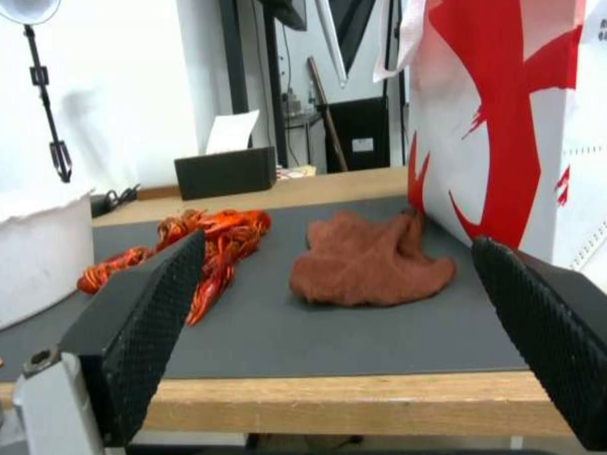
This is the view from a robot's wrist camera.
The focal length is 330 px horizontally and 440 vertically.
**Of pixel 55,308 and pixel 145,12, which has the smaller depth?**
pixel 55,308

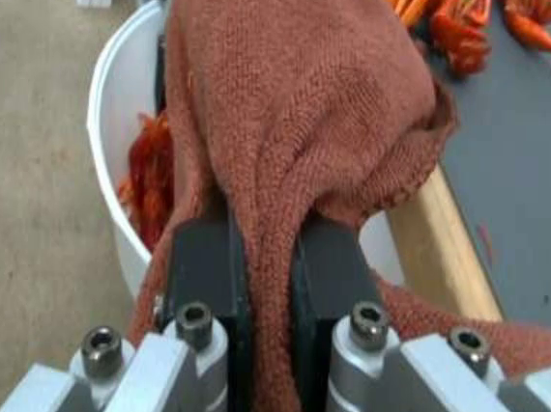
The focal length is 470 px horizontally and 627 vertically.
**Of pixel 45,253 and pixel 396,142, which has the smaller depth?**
pixel 396,142

